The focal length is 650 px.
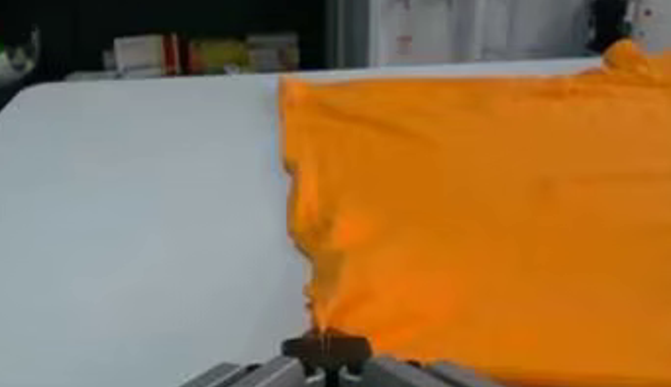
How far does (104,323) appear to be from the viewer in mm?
315

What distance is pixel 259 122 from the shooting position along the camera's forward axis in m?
0.557

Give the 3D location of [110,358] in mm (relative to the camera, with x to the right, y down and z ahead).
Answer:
(-105, 77, 293)

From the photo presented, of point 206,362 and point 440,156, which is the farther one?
point 440,156

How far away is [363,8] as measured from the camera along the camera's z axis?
1616 millimetres

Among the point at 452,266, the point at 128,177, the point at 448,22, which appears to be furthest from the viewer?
the point at 448,22

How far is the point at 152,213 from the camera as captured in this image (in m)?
0.417

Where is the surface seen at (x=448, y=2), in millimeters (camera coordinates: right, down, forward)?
(278, -474, 1626)

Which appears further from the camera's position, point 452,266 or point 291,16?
point 291,16

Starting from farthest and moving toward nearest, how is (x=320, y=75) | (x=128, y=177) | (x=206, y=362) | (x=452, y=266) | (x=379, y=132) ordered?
(x=320, y=75)
(x=379, y=132)
(x=128, y=177)
(x=452, y=266)
(x=206, y=362)

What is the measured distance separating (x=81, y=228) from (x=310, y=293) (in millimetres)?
167

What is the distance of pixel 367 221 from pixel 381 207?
22 millimetres

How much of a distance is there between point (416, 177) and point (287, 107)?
15.7cm

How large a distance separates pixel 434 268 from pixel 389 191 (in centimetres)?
9.1

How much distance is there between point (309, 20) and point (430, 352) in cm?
171.2

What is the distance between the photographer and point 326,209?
1.345 feet

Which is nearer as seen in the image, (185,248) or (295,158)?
(185,248)

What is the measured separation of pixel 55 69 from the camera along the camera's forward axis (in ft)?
6.077

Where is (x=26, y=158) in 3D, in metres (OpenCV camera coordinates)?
(-0.246, -0.028, 0.495)

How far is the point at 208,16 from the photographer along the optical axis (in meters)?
1.859

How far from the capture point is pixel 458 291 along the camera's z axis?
0.338 meters

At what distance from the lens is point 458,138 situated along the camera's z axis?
51.0 centimetres

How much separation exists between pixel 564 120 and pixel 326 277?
1.006ft
